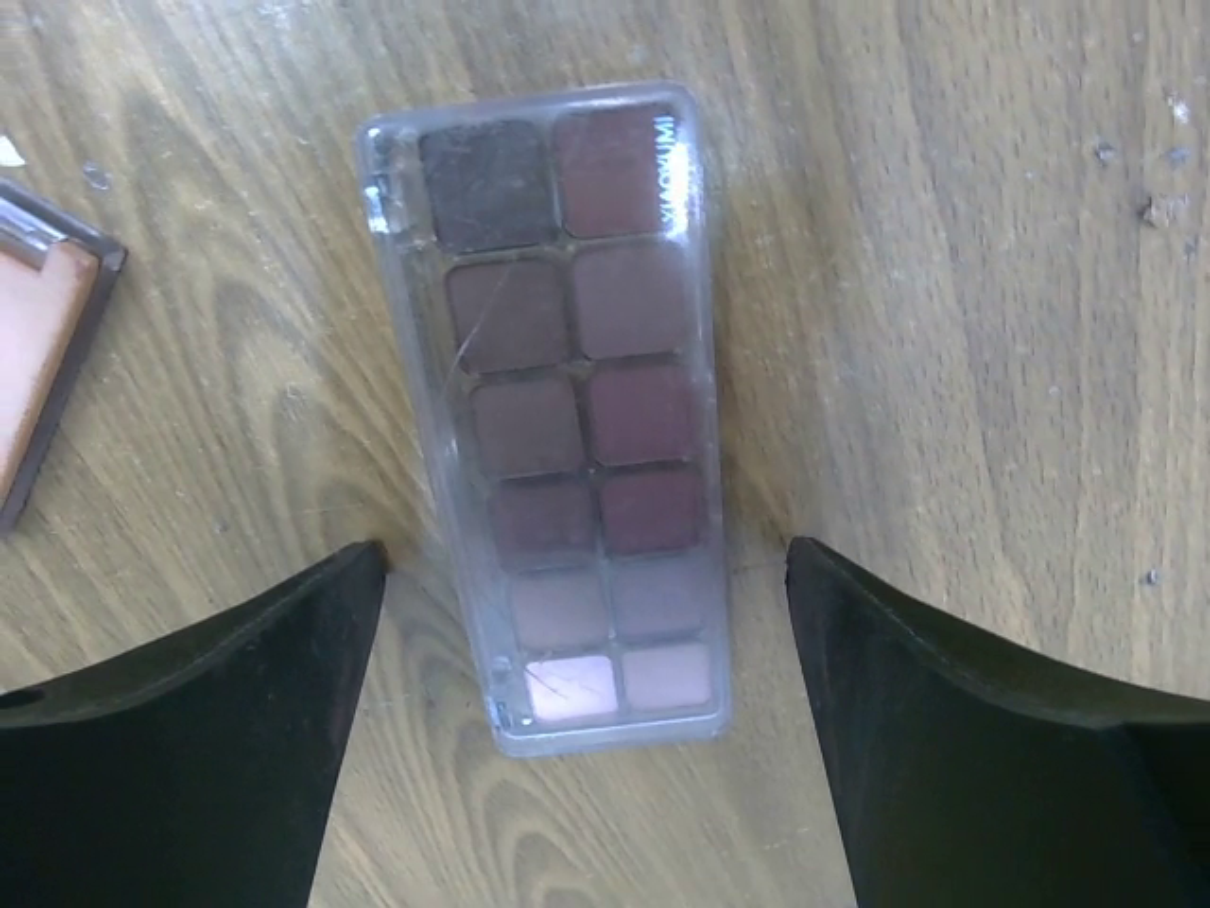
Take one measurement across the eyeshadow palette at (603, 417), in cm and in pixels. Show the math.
Physical size ~ 5.6 cm
Edge pixels: (423, 437), (716, 405)
Size in pixels = sqrt((716 - 423)**2 + (437 - 405)**2) = 295 px
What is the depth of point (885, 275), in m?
0.132
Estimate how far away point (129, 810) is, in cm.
7.2
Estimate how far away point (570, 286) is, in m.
0.128
